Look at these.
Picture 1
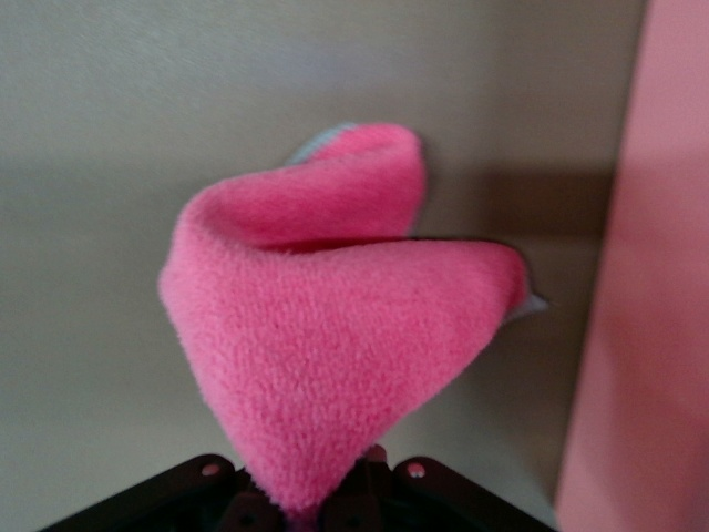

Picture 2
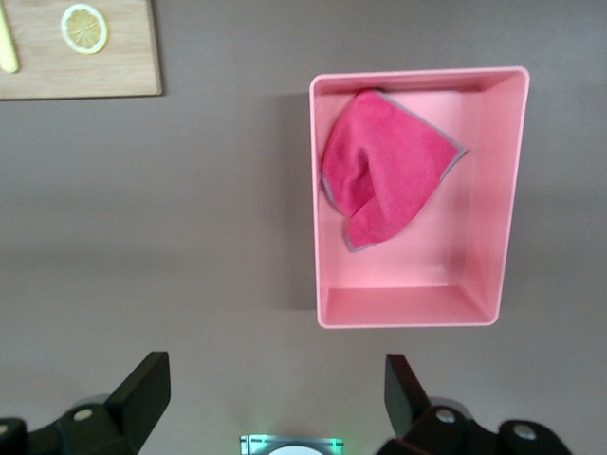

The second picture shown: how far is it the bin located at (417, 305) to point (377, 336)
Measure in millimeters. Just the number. 113
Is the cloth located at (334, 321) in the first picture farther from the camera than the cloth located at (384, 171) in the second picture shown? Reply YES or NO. NO
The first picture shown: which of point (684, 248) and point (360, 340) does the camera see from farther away point (684, 248)
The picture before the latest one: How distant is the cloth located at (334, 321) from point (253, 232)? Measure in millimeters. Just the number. 57
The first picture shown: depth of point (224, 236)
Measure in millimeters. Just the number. 139
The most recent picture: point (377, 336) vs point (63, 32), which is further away point (377, 336)
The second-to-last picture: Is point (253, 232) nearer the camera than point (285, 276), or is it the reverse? point (285, 276)
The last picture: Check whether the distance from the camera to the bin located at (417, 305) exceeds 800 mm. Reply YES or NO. NO
